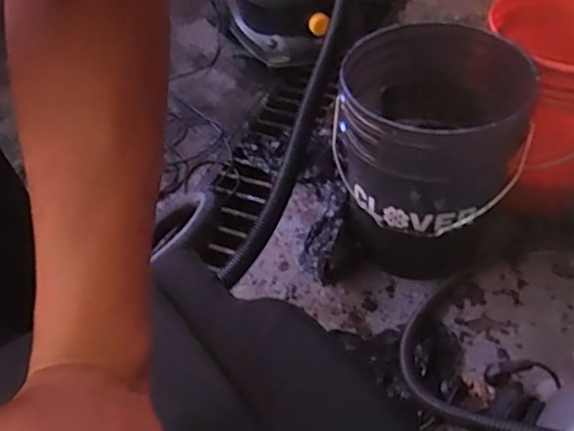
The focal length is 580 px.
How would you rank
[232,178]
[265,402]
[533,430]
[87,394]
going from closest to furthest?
[87,394] < [265,402] < [533,430] < [232,178]

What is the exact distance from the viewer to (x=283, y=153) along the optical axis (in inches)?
56.87

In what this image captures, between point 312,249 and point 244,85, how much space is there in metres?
0.704

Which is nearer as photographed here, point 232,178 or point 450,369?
point 450,369

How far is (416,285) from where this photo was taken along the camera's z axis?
1.143m

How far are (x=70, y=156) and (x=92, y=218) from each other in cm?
3.4

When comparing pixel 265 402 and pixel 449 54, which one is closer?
pixel 265 402

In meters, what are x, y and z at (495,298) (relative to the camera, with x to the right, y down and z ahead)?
(0.394, 0.157, 1.097)

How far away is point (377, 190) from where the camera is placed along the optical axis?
1.006 m

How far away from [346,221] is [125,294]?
0.945 meters

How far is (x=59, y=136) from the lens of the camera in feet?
0.968

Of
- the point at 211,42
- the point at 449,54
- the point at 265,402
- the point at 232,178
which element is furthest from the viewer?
the point at 211,42

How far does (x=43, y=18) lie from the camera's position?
0.937 ft

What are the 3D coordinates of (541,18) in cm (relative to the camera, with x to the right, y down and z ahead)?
(50.6, -39.0, 115.0)

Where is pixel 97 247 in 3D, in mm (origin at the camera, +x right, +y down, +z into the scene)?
(-99, 17, 302)

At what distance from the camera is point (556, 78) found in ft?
3.064

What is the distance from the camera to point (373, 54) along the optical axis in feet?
3.731

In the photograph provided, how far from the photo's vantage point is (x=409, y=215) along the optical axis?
3.316 feet

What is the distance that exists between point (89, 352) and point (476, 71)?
932 millimetres

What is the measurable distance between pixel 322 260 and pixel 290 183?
28.0 centimetres

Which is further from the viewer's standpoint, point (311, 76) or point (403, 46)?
point (311, 76)

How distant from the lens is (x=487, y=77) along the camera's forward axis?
103.8cm

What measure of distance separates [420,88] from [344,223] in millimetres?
313
